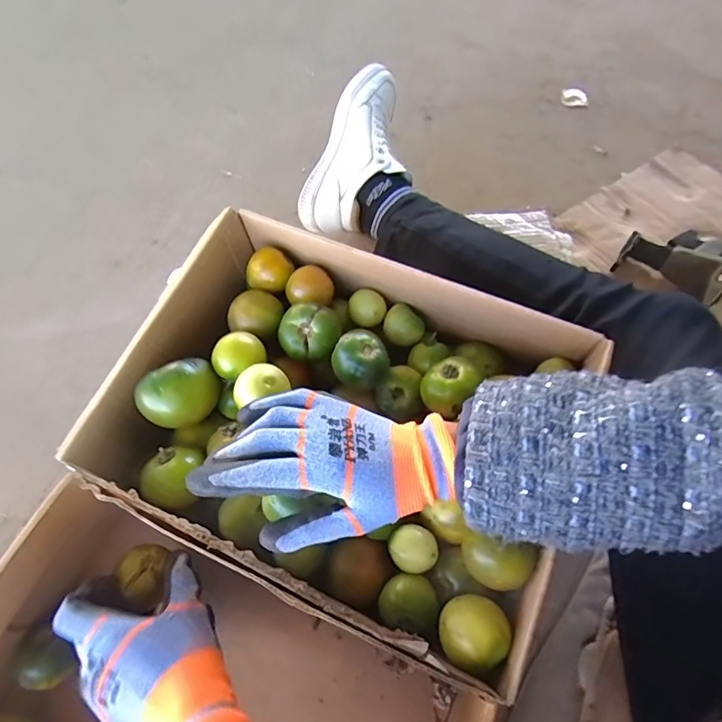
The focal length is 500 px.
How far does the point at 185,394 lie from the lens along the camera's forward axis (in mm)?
409

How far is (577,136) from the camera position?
0.792 meters

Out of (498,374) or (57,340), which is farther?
(57,340)

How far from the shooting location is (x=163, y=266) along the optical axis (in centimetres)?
72.2

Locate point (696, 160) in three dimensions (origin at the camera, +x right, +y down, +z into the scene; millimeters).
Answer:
(505, -301, 750)

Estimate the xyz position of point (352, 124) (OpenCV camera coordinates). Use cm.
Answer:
(-1.1, -29.5, 62.1)

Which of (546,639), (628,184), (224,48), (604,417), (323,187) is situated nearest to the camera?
(604,417)

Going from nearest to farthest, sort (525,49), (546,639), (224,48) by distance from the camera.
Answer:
(546,639) < (525,49) < (224,48)

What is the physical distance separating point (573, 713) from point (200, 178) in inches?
33.58

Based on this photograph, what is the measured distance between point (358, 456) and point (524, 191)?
60.8 cm

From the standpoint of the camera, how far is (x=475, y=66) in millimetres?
905

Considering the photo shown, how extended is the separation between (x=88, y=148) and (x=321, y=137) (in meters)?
0.429

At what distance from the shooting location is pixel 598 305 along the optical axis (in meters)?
0.419

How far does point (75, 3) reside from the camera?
1154mm

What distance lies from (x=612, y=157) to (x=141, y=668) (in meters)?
0.883

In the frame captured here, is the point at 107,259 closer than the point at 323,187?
No

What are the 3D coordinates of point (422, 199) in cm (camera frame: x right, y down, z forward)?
(7.0, -18.5, 57.0)

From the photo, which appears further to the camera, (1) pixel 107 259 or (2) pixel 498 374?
(1) pixel 107 259

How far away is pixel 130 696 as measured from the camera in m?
0.308

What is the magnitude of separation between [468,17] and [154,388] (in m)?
0.948

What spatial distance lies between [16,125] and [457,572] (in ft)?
3.503

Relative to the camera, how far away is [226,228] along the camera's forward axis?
18.53 inches

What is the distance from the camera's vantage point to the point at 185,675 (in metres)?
0.301
